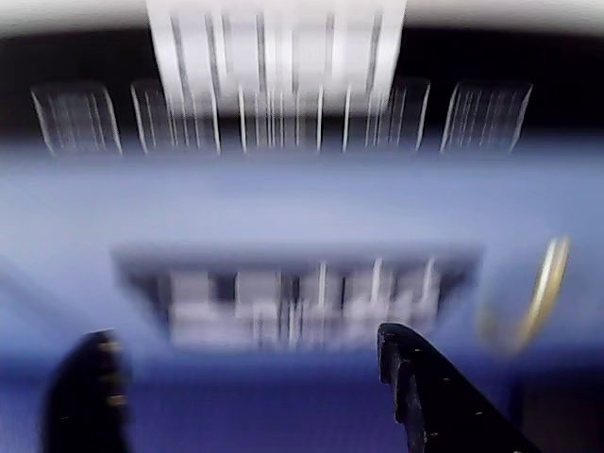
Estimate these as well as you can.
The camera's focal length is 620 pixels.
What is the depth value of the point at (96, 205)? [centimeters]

38.0

